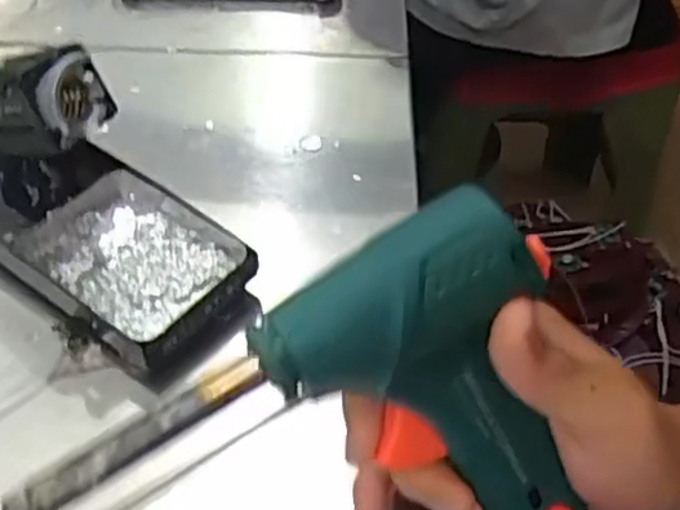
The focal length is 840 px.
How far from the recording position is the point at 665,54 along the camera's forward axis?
1017 millimetres

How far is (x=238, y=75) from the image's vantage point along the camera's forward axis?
54.9cm

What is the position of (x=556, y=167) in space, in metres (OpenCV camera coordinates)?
(0.404, -0.162, 1.584)

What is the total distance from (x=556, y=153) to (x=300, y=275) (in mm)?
960

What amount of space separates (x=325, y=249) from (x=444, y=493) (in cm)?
38.3

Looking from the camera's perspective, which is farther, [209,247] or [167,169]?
[167,169]

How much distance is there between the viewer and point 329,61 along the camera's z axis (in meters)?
0.539

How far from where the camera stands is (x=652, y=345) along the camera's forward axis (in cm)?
78.1

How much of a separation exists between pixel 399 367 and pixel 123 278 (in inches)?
7.35

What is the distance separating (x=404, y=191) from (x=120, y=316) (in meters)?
0.292

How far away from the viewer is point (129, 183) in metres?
0.428

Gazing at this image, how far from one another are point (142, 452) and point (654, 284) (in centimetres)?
69.3

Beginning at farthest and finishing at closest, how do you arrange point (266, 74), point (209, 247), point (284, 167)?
1. point (284, 167)
2. point (266, 74)
3. point (209, 247)

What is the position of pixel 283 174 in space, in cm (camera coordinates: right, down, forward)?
(-4.1, -5.7, 61.0)

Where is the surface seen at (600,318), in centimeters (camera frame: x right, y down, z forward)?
(23.7, 5.8, 76.2)

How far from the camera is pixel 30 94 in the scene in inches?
13.05

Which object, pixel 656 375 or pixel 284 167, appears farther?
pixel 656 375

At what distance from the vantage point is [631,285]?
30.74 inches

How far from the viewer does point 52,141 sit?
0.336 m

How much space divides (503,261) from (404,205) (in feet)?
1.265

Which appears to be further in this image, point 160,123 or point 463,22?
point 463,22

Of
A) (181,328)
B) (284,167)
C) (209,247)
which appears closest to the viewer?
(181,328)

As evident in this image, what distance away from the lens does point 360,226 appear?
2.136ft
